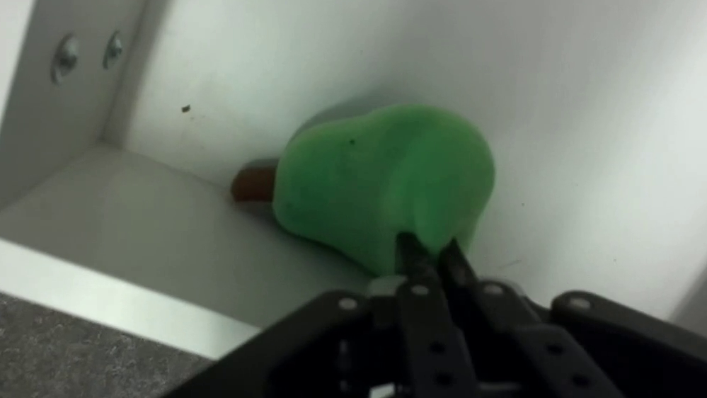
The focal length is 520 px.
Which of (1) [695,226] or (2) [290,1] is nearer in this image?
(2) [290,1]

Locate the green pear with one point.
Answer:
[366, 179]

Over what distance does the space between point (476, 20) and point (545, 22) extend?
0.093ft

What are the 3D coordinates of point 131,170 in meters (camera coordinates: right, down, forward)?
(-0.080, -0.010, 0.185)

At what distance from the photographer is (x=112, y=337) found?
1009 mm

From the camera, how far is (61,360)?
100.8 centimetres

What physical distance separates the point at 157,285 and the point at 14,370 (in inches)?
44.14

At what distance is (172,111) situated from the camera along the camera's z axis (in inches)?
7.87

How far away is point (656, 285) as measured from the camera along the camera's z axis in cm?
25.7

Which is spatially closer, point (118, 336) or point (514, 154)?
point (514, 154)

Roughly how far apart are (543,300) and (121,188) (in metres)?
0.192

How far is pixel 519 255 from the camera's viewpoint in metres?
0.242

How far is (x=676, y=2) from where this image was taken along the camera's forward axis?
8.55 inches

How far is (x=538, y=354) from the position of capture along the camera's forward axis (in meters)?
0.098

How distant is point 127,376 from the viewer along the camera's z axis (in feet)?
3.424

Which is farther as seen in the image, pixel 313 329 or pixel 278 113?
pixel 278 113

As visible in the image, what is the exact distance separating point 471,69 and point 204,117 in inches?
4.28

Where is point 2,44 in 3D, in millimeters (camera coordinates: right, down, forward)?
(-79, -35, 114)
